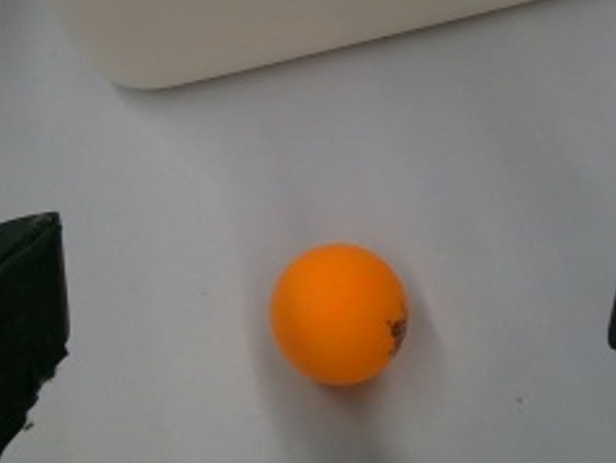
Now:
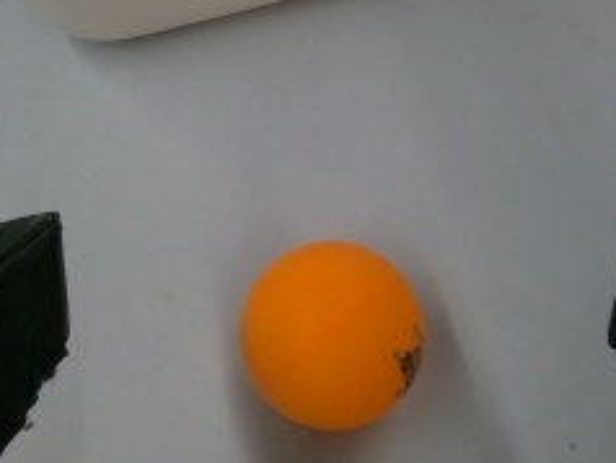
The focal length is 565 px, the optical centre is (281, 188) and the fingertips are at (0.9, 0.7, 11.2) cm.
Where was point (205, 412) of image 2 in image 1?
[237, 380]
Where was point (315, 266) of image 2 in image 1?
[327, 260]
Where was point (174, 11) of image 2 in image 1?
[205, 67]
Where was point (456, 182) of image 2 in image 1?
[437, 199]
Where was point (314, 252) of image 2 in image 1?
[325, 250]
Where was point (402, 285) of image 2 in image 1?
[392, 276]
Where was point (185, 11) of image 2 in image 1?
[213, 67]
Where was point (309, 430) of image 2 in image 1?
[322, 385]
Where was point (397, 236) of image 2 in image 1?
[387, 244]
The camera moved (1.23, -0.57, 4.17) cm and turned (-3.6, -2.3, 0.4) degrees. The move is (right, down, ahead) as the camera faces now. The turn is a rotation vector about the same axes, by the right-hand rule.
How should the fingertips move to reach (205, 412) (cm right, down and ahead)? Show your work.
In image 1: (237, 380)
Lens distortion: small
With the camera's turn undone = (237, 380) rotated by (3.6, 2.3, -0.4) degrees = (262, 341)
Disparity in y = 341 - 412 = -71 px
Pixels from centre = 341 - 188 = 153 px
Depth = (focal length * move down - pixels from centre * move ahead) / disparity = (565 * (-0.57) - 153 * 4.17) / (-71) = (-322.05 - 638.01) / (-71) = -960.06 / (-71) = 13.5 cm
Right of the camera = (x - centre x) * depth / focal length = (205 - 281) * 13.5 / 565 = -1.8 cm
Down from the camera = (y - centre y) * depth / focal length = (412 - 188) * 13.5 / 565 = 5.4 cm
From the fingertips = (right, down, depth) - fingertips = (-1.8, 5.4, 13.5) - (0.9, 0.7, 11.2) = (-2.7, 4.7, 2.3) cm
Is that point where the fingertips would close? no
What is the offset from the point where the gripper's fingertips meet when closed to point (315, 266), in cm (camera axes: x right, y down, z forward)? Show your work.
In image 1: (327, 260)
Lens distortion: small
With the camera's turn undone = (327, 260) rotated by (3.6, 2.3, -0.4) degrees = (350, 224)
Disparity in y = 224 - 266 = -42 px
Pixels from centre = 224 - 188 = 36 px
Depth = (focal length * move down - pixels from centre * move ahead) / disparity = (565 * (-0.57) - 36 * 4.17) / (-42) = (-322.05 - 150.12) / (-42) = -472.17 / (-42) = 11.2 cm
Right of the camera = (x - centre x) * depth / focal length = (315 - 281) * 11.2 / 565 = 0.7 cm
Down from the camera = (y - centre y) * depth / focal length = (266 - 188) * 11.2 / 565 = 1.5 cm
From the fingertips = (right, down, depth) - fingertips = (0.7, 1.5, 11.2) - (0.9, 0.7, 11.2) = (-0.2, 0.8, 0.0) cm
Is that point where the fingertips would close? yes
